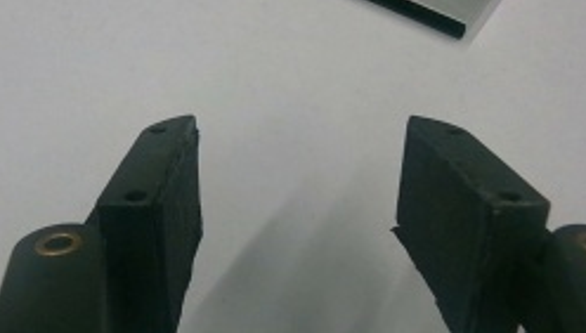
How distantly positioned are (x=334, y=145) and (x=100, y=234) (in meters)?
0.076

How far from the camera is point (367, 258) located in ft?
0.387

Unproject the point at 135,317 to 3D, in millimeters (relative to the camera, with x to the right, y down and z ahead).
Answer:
(-24, 23, 75)

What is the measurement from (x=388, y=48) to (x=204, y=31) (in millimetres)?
56

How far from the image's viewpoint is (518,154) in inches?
5.23

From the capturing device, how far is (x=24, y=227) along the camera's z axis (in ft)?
0.403

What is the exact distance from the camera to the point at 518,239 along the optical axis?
0.244 feet

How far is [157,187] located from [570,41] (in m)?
0.134

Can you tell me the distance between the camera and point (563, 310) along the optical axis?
6.5 cm

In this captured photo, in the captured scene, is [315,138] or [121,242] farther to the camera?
[315,138]

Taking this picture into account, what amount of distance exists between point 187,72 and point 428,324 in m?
0.095

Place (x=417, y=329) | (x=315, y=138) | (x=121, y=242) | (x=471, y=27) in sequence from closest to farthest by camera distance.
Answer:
(x=121, y=242) < (x=417, y=329) < (x=315, y=138) < (x=471, y=27)

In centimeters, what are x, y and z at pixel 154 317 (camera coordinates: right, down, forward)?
(-2.1, 2.3, 7.6)

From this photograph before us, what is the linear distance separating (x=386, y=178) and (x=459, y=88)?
0.121 feet

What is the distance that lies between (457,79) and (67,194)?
0.110 m

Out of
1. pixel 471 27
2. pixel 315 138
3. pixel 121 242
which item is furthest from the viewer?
pixel 471 27

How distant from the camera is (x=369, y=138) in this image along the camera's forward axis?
13.6 centimetres

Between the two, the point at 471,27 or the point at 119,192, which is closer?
the point at 119,192

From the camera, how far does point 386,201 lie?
0.126 metres

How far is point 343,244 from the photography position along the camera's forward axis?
120mm

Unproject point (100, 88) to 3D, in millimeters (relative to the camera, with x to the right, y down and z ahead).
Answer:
(-56, -23, 147)

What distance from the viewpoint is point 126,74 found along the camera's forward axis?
15.0 cm

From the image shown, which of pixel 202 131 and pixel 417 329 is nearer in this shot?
pixel 417 329
